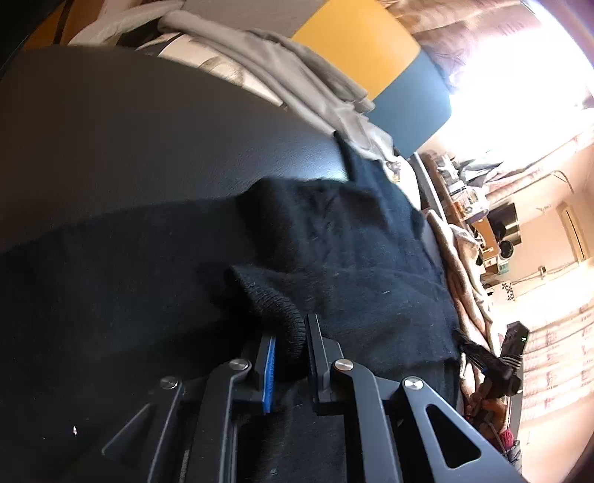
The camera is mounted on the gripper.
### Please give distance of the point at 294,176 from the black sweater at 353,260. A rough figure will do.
Around 9 cm.

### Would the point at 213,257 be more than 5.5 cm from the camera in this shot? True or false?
True.

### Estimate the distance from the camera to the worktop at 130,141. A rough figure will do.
Around 11 cm.

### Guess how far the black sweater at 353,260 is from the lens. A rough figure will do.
Around 19 cm.

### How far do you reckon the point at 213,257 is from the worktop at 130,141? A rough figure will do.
Around 10 cm.

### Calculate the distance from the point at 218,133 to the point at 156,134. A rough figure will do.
Around 5 cm.

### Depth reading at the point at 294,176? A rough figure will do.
Around 20 cm.

